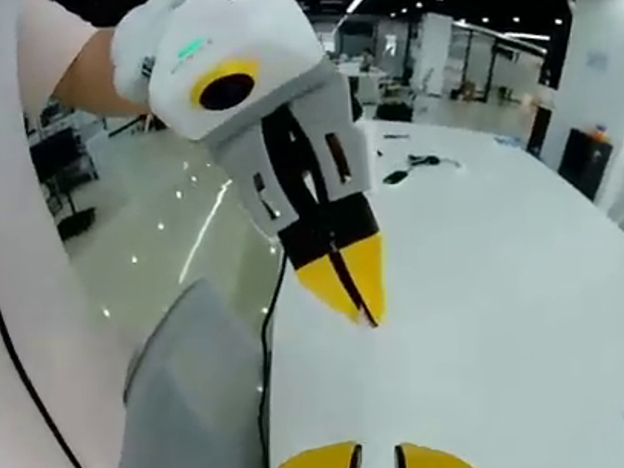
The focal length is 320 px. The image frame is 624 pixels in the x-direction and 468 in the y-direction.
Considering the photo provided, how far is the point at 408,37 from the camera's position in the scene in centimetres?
530.1

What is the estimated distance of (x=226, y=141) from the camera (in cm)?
17.3

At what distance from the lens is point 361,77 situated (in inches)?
191.86

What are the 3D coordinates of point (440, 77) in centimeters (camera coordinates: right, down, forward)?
(229.2, -314.1, 541.2)

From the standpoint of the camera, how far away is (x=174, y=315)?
0.360 metres

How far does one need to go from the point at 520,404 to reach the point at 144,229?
129.64 inches

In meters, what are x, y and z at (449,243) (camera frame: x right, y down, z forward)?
(0.312, 0.016, 0.692)

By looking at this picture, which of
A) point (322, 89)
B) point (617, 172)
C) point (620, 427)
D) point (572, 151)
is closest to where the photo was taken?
point (322, 89)

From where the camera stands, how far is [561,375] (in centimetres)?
37.6

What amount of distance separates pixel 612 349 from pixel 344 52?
6.603 m

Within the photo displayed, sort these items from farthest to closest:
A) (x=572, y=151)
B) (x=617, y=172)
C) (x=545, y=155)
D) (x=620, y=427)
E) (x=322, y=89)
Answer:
(x=545, y=155)
(x=572, y=151)
(x=617, y=172)
(x=620, y=427)
(x=322, y=89)

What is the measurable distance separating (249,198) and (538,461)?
0.464 metres

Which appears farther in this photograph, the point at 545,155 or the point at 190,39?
the point at 545,155

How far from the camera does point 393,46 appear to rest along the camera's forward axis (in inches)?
215.01

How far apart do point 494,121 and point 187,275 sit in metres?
5.298

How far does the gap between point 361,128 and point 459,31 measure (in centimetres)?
671.7

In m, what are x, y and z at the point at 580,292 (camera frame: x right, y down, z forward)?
(0.600, 0.110, 0.538)

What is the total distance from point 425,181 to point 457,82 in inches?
226.41

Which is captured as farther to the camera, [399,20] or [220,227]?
[399,20]

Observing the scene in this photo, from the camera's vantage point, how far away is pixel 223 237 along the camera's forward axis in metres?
2.787

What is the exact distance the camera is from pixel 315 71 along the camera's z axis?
13.8 centimetres

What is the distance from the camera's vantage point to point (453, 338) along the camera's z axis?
1.539 feet

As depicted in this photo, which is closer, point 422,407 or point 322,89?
point 322,89
